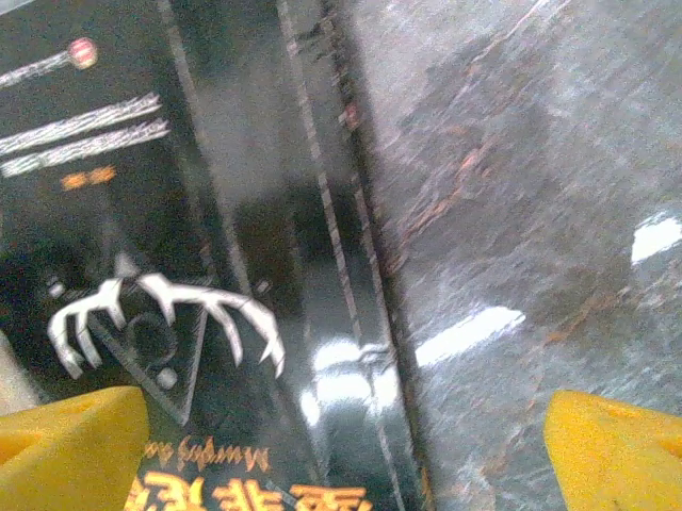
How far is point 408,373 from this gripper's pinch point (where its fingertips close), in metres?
0.034

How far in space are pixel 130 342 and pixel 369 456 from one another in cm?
8.3

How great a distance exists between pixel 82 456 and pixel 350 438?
0.233ft

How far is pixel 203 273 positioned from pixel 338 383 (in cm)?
4.9

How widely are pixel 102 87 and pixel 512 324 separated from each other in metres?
0.123

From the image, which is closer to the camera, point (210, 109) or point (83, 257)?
point (210, 109)

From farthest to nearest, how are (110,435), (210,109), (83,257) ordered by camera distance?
1. (83,257)
2. (210,109)
3. (110,435)

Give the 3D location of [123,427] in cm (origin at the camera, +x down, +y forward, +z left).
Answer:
(3.6, 8.4, 4.5)

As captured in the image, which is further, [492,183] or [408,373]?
[408,373]

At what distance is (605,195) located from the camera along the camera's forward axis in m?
0.093

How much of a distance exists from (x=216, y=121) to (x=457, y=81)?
59 mm

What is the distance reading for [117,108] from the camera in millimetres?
109

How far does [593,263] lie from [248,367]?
9.7 centimetres

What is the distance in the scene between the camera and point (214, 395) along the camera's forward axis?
0.132 metres

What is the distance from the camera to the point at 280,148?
102 mm

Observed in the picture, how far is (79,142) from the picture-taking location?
0.114 metres

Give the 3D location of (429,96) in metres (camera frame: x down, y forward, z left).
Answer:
(-0.036, 0.096, -0.019)

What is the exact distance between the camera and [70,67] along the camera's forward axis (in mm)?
110

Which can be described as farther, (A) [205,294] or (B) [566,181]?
(A) [205,294]

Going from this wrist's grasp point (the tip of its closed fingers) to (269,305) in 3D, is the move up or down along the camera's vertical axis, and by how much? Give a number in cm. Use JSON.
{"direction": "up", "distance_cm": 2.1}

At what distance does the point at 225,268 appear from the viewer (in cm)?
11.5

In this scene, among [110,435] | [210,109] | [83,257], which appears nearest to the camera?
[110,435]

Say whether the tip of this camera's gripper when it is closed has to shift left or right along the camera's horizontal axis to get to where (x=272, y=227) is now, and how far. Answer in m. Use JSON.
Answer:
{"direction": "left", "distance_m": 0.019}

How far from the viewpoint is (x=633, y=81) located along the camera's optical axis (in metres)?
0.084

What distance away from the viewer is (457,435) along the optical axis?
0.127 metres

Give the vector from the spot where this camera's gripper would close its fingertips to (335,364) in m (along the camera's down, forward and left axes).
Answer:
(-0.004, 0.022, 0.003)

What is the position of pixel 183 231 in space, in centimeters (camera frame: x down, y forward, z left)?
(-0.6, 11.5, 4.5)
